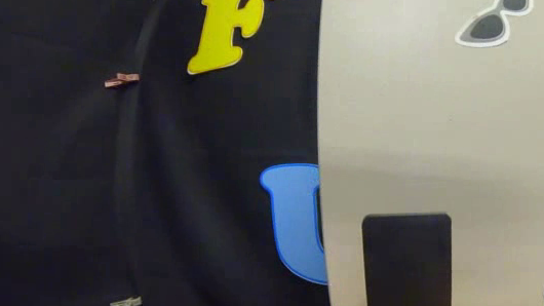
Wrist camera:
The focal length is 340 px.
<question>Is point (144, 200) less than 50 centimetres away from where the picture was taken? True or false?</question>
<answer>false</answer>
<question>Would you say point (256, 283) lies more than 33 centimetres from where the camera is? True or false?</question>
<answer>true</answer>
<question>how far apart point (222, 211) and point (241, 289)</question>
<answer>22.0 centimetres</answer>
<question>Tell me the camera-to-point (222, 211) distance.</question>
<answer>83.0 centimetres</answer>
